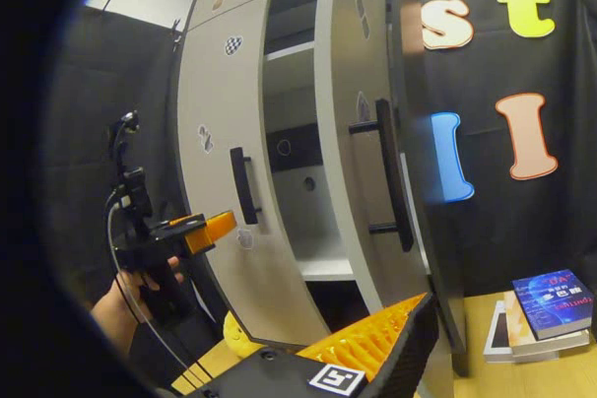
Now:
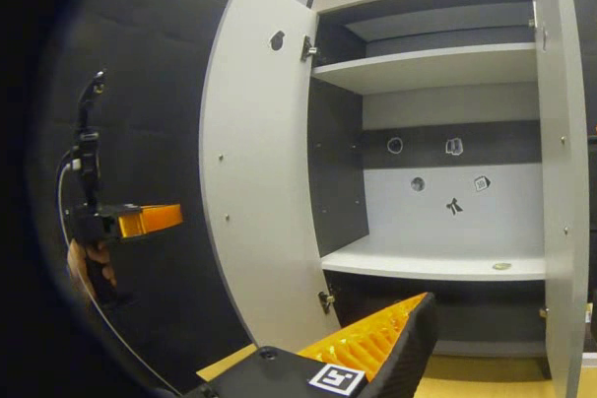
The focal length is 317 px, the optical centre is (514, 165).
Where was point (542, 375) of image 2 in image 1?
[455, 371]
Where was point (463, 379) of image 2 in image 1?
hidden
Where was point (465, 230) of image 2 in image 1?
hidden
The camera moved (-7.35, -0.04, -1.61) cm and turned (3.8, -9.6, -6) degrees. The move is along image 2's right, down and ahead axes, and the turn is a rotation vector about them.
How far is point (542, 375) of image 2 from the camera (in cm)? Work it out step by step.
In image 1: (455, 371)
Lens distortion: too large to triangulate
Depth: about 27.5 cm
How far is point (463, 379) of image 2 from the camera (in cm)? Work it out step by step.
In image 1: hidden, so can't triangulate
Depth: about 26.9 cm
